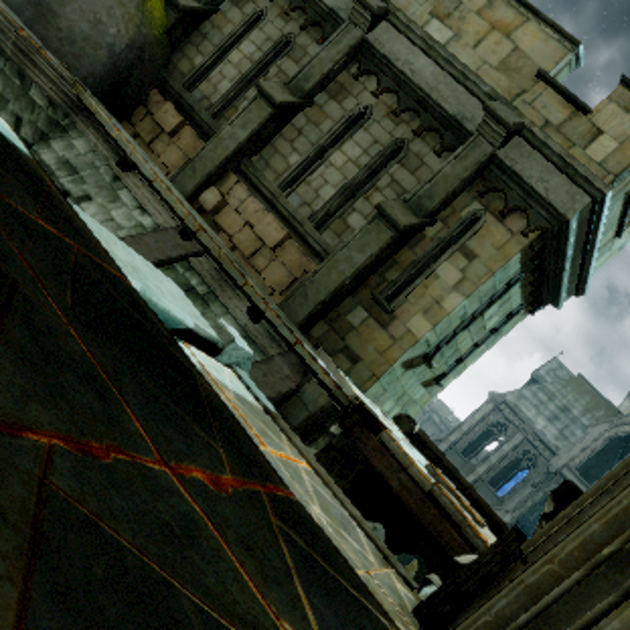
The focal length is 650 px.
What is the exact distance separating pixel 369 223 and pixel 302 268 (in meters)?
1.43

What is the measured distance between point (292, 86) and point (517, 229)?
201 inches

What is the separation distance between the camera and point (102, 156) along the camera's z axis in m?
11.8

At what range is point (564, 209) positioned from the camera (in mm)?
10697

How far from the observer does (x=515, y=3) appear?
12328mm

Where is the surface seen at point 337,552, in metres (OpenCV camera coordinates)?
(0.07, 0.79, 2.05)

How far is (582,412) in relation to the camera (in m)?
49.7

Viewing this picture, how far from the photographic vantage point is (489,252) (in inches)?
439

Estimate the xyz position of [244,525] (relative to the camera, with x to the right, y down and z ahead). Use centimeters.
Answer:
(-17, 52, 152)

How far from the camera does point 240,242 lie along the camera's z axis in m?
12.4

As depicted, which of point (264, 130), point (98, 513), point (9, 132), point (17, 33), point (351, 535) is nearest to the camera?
point (98, 513)

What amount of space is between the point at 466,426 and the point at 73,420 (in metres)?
51.1

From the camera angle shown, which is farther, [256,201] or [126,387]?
[256,201]

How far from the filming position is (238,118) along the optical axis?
1301cm

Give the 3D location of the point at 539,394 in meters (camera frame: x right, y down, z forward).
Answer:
(17.85, 6.40, 50.61)

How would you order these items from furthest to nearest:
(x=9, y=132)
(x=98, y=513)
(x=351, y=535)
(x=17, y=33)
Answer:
(x=17, y=33) > (x=351, y=535) > (x=9, y=132) > (x=98, y=513)

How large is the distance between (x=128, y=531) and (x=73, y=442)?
205 millimetres

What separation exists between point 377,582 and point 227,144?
34.1 ft

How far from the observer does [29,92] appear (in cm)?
1151

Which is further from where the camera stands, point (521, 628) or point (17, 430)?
point (521, 628)

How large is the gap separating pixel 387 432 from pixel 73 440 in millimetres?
7977

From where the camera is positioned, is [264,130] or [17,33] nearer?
[17,33]

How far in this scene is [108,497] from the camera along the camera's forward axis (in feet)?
3.55
